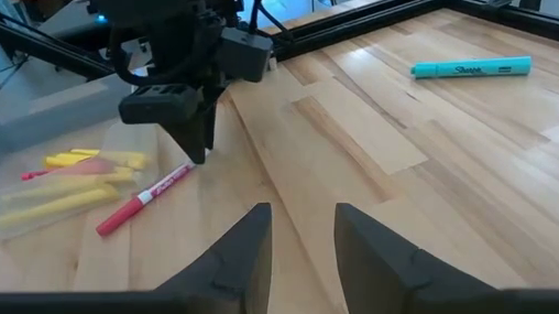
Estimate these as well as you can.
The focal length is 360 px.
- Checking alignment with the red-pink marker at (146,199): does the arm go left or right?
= left
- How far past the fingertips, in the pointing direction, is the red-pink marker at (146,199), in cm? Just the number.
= 21.6
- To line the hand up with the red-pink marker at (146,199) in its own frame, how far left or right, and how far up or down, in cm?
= left 13.4 / down 10.6
